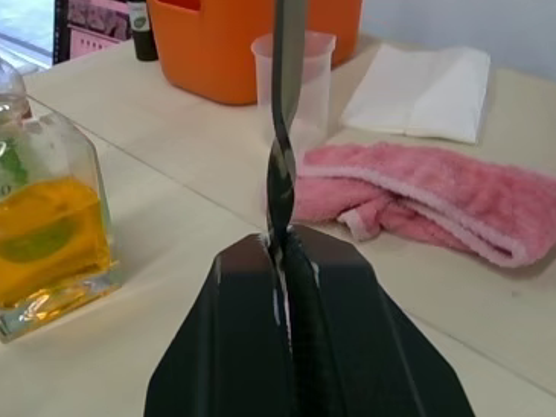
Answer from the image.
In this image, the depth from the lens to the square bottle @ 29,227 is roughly 13.3in.
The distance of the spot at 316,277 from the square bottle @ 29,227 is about 11.8in.
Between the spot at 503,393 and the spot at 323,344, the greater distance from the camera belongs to the spot at 503,393.
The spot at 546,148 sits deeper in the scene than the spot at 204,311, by 18.8in.
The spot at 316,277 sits 3.0in from the camera.
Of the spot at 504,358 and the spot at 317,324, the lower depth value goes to the spot at 317,324.
